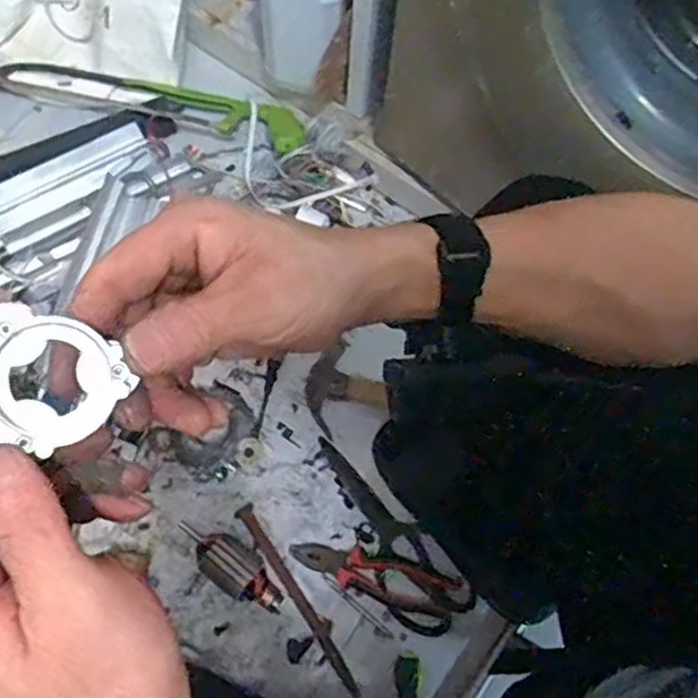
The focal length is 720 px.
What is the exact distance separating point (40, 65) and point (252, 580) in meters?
0.783

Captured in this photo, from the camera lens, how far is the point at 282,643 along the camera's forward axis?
2.771 feet

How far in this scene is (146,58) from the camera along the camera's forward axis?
3.347ft

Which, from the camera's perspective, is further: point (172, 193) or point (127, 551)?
point (172, 193)

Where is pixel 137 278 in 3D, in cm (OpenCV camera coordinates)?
(-8.1, -2.7, 27.6)

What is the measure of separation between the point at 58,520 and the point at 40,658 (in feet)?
0.139

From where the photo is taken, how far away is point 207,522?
2.883 ft

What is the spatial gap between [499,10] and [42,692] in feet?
2.019

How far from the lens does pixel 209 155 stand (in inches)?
40.91

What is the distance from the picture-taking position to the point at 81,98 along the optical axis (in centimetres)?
103.9

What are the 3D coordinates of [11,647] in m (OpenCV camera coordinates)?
(-0.106, 0.094, 0.226)

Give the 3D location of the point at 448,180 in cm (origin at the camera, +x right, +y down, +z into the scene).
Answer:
(12.5, -21.3, 91.1)

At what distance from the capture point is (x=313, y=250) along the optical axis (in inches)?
11.78

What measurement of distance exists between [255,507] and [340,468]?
114mm

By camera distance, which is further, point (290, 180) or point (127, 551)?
point (290, 180)

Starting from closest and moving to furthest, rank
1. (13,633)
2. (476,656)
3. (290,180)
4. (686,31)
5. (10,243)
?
1. (13,633)
2. (686,31)
3. (476,656)
4. (10,243)
5. (290,180)

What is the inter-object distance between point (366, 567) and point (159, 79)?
727mm

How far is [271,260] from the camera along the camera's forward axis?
0.931 feet

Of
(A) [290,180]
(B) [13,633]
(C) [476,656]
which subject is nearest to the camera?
(B) [13,633]

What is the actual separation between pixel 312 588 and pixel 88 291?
66.5 cm

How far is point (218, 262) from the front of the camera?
11.41 inches

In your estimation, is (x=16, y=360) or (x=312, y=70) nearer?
(x=16, y=360)

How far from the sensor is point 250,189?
101.7cm
